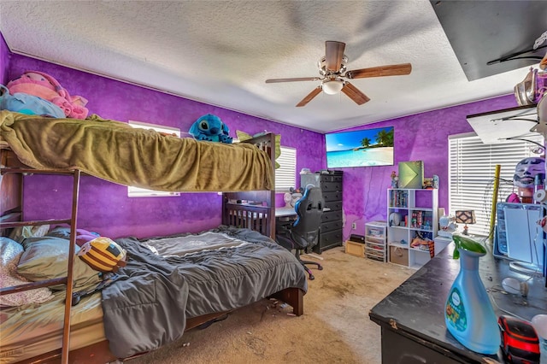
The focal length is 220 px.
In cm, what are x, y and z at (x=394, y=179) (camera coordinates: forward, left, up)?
(374, -207, 4)

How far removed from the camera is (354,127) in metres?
4.54

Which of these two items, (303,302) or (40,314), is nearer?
(40,314)

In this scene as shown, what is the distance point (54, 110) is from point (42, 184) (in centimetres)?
109

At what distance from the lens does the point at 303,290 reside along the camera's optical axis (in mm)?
2170

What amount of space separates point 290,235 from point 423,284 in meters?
2.32

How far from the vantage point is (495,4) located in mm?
1117

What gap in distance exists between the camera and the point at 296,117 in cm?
399

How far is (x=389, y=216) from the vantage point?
146 inches

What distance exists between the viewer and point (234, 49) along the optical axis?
6.52ft

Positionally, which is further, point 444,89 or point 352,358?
point 444,89

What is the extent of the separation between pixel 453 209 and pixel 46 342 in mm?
4517

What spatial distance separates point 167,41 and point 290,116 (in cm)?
239

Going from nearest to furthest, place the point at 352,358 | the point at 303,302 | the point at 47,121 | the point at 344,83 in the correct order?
the point at 47,121 < the point at 352,358 < the point at 344,83 < the point at 303,302

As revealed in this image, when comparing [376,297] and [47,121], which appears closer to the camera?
[47,121]

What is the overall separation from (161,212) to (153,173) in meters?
1.28

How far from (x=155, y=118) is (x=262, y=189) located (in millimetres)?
1731

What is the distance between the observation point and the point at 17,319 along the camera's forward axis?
1115 millimetres

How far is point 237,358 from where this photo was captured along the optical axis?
5.39 ft

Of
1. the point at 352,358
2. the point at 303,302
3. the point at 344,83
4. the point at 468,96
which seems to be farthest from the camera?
the point at 468,96

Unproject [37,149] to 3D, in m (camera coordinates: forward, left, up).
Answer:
(1.32, 1.43, 0.20)

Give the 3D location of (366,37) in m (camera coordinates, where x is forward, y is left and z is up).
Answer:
(1.80, -0.77, 1.20)

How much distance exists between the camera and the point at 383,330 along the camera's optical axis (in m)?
0.77
